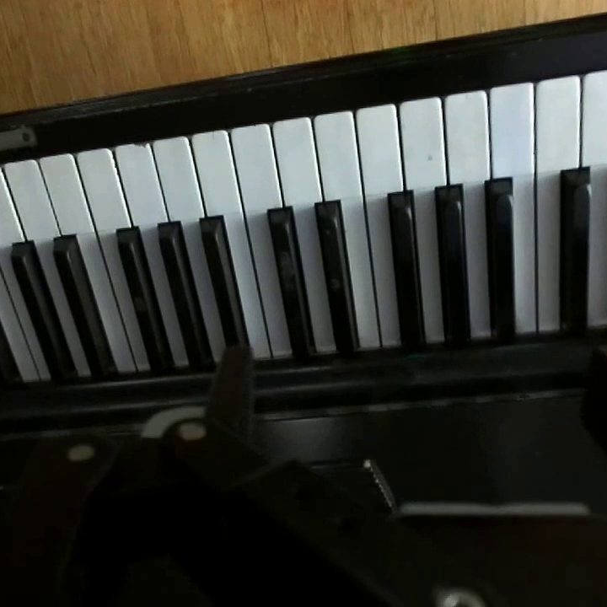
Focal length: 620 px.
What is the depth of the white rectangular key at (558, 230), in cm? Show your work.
True size ≈ 14.4 cm
Edge pixels: (558, 78), (558, 330)
Size in pixels = 330 − 78 = 252 px
Depth = focal length × true size ÷ size in pixels = 620 × 14.4 ÷ 252 = 35.4 cm
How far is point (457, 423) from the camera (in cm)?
35.8
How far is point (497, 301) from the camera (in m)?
0.368
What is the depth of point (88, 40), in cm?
104.6
